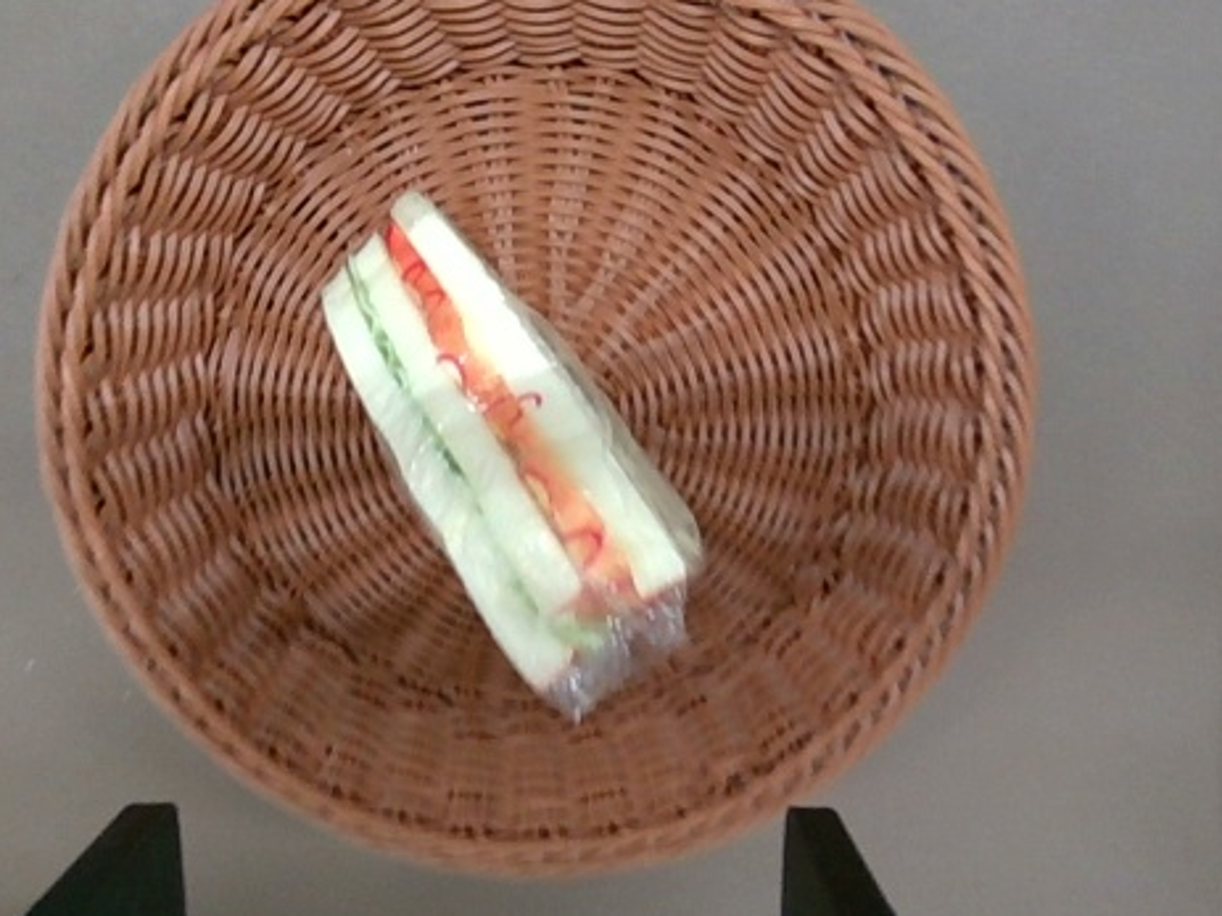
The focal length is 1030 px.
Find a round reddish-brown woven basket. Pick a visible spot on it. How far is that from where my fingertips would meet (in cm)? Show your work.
Where the fingertips would meet: pixel (490, 822), depth ≈ 16.3 cm
Round reddish-brown woven basket: pixel (193, 164), depth ≈ 29.3 cm
Forward = object depth - fingertip depth = 29.3 - 16.3 = 13.0 cm
Right of the fingertips ≈ -9.5 cm
Down from the fingertips ≈ -14.7 cm
Straight-line distance = √(forward² + right² + down²) = √(13.0² + (-9.5)² + (-14.7)²) = 21.8 cm
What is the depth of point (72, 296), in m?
0.29
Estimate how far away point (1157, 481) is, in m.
0.37
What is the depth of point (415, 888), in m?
0.40
